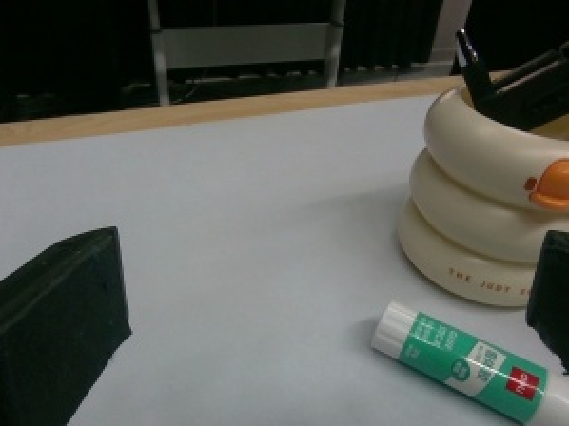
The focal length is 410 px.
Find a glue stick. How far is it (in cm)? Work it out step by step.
Position in the image: (543, 400)
Edges: (483, 402), (508, 353)
Apparent size = sqrt((508 - 483)**2 + (402 - 353)**2) = 55 px
Actual size ~ 2.4 cm
Depth = focal length * actual size / apparent size = 410 * 2.4 / 55 = 17.9 cm
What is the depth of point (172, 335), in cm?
20.5
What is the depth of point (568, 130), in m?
0.231
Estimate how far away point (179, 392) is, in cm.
18.1
